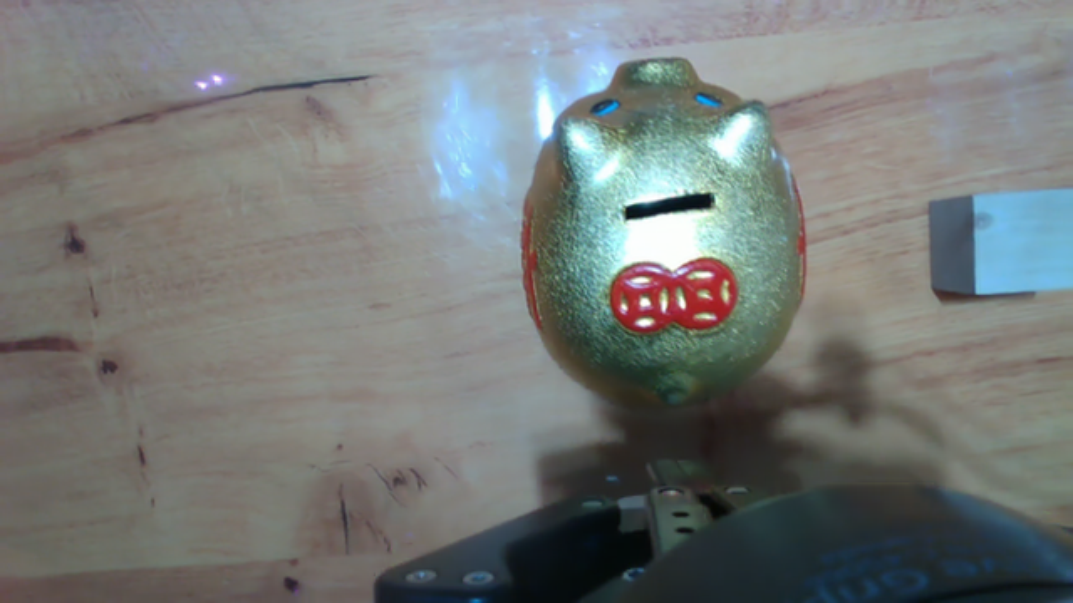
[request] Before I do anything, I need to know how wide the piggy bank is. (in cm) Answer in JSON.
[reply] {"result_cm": 12.1}
